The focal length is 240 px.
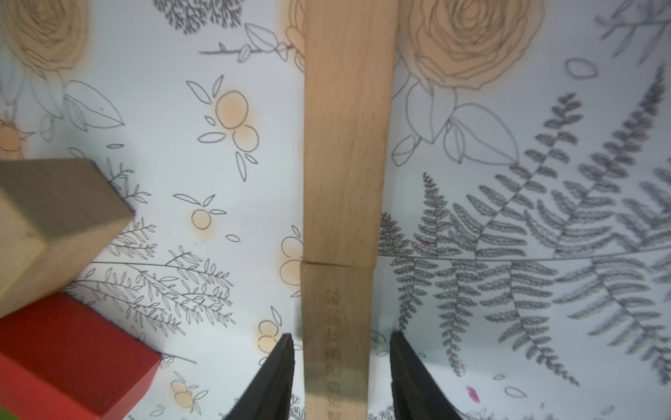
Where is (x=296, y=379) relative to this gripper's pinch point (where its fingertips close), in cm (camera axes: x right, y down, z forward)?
(-2.0, 2.2, 1.4)

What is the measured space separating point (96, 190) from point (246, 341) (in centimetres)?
8.4

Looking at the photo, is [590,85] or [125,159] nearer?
[590,85]

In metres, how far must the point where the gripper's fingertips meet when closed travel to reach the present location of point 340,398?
0.017

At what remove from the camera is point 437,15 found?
71 mm

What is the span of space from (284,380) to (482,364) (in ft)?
0.257

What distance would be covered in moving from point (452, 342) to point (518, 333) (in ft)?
0.079

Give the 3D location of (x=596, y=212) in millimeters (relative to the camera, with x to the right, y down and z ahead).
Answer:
(85, 0, 77)

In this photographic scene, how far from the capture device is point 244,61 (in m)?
0.081

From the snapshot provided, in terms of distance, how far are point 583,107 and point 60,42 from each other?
0.183 meters

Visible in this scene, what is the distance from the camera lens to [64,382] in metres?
0.091

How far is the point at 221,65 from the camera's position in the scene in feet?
0.271

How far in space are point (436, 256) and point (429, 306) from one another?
0.019 meters

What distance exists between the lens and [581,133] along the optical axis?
73 mm

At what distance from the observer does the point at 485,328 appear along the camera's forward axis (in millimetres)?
92

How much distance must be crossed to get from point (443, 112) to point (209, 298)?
117 millimetres

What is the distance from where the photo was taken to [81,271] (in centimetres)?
10.9

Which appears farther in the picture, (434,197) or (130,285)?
(130,285)

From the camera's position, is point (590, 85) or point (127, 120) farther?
point (127, 120)

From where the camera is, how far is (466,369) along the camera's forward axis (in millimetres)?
97

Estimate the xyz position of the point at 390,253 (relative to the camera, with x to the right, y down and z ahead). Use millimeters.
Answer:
(20, 15, 90)

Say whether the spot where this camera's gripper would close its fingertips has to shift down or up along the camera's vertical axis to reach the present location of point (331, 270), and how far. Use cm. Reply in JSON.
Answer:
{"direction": "up", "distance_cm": 3.2}

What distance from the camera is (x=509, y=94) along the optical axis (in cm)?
7.3

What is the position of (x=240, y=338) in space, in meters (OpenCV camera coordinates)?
(-0.046, 0.055, 0.109)

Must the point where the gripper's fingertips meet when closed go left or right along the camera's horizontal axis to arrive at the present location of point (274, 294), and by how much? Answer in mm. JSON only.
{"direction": "left", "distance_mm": 28}
